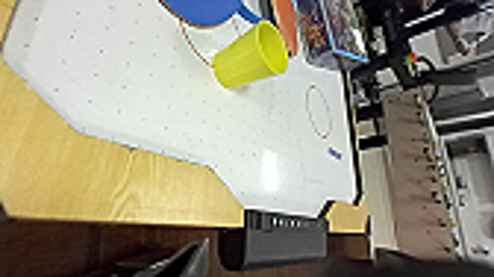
max dimension of the yellow cup	10.1 centimeters
the yellow cup est. width	5.1 centimeters
depth at the yellow cup	33.4 centimeters
